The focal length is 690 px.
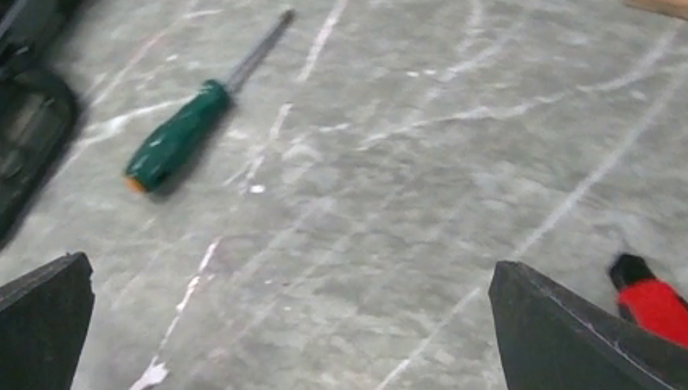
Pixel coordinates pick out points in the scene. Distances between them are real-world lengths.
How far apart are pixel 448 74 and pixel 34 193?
290 millimetres

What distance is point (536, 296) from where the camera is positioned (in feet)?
0.40

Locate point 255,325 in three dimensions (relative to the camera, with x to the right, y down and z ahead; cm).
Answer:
(-5.2, 7.5, 39.6)

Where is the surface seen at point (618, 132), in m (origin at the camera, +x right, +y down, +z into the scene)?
(0.155, -0.035, 0.396)

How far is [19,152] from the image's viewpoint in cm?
45.5

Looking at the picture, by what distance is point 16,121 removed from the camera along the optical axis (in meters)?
0.47

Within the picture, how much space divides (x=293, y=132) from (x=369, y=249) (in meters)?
0.09

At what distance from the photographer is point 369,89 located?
1.447 feet

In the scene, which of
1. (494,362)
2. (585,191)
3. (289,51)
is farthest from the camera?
(289,51)

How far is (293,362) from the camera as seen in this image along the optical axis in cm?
38.4

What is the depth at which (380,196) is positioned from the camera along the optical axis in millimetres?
411

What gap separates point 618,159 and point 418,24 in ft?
0.50

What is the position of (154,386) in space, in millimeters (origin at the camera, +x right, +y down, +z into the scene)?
(-110, 110, 395)

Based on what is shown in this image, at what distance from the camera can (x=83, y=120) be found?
48.0cm

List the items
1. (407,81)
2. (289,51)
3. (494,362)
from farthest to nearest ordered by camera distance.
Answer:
(289,51) > (407,81) > (494,362)

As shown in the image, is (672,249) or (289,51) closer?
(672,249)

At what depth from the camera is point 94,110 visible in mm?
482

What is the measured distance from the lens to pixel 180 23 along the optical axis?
49.6 cm

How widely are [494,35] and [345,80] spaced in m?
0.10

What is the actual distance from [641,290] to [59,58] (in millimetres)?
423

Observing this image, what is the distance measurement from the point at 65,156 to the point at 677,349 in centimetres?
44.7

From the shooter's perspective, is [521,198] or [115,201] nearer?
[521,198]

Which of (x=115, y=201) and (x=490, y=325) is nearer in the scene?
(x=490, y=325)
